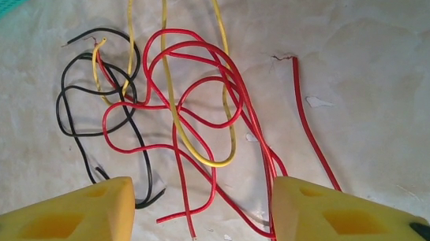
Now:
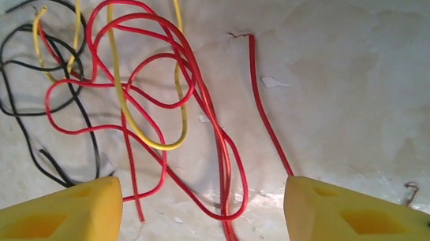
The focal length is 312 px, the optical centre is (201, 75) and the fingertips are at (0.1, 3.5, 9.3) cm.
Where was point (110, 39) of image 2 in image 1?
[164, 65]
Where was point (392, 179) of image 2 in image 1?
out of view
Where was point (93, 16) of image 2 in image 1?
[148, 45]
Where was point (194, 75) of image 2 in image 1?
[242, 96]
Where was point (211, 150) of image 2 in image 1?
[258, 168]
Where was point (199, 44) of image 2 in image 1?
[244, 67]
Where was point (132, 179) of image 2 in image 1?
[184, 196]
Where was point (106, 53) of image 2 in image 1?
[159, 77]
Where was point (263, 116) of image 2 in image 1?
[309, 135]
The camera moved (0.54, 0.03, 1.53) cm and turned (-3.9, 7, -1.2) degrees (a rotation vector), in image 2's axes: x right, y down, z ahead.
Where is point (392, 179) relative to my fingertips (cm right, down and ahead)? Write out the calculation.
Match in image 1: out of view, so can't triangulate
Estimated depth ≈ 15.6 cm
Right of the camera ≈ 9.7 cm
Down from the camera ≈ 5.3 cm
Offset = (right, down, depth) - fingertips = (9.7, 5.3, 15.6) - (0.1, 3.5, 9.3) = (9.6, 1.8, 6.3) cm
Would the fingertips close on that exact spot? no
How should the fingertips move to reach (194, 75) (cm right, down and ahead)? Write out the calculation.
Match in image 1: (242, 96)
Lens distortion: small
Corrected for the turn = (242, 96) rotated by (3.9, -7, 1.2) degrees = (203, 75)
Parallax in x = 203 - 194 = 9 px, too small to triangulate
Estimated depth ≈ 19.1 cm
Right of the camera = (x - centre x) × depth / focal length = (194 - 201) × 19.1 / 312 = -0.4 cm
Down from the camera = (y - centre y) × depth / focal length = (75 - 75) × 19.1 / 312 = 0.0 cm
Offset = (right, down, depth) - fingertips = (-0.4, 0.0, 19.1) - (0.1, 3.5, 9.3) = (-0.5, -3.5, 9.8) cm
Would the fingertips close on that exact spot? no
